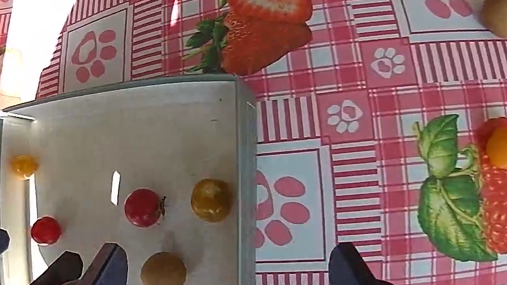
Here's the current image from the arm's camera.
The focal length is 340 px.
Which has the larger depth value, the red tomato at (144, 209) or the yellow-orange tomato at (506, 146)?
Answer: the red tomato
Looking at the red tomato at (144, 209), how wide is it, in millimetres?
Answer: approximately 23 mm
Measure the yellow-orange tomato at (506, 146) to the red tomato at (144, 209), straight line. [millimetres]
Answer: approximately 203 mm
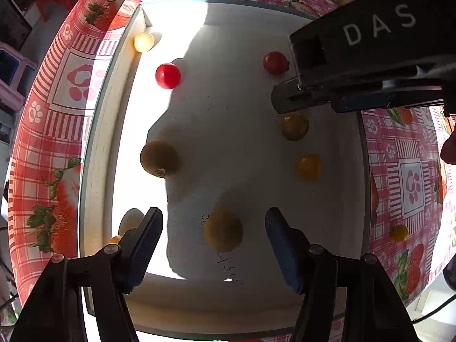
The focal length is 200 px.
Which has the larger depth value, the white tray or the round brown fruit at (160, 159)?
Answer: the white tray
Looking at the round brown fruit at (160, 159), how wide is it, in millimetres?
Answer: approximately 28 mm
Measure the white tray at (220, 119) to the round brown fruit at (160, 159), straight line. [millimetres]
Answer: approximately 60 mm
